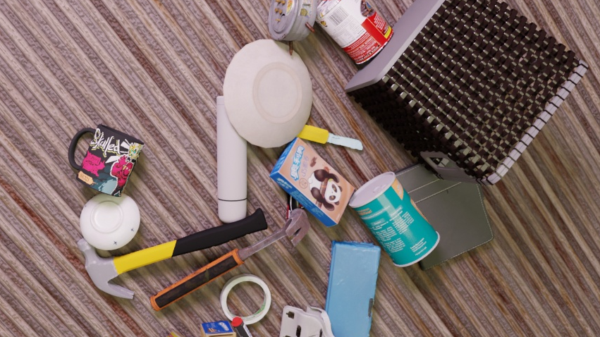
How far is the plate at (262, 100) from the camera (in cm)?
112.1
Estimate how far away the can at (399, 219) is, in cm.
118.7
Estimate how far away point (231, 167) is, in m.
1.115
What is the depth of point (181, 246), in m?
1.111
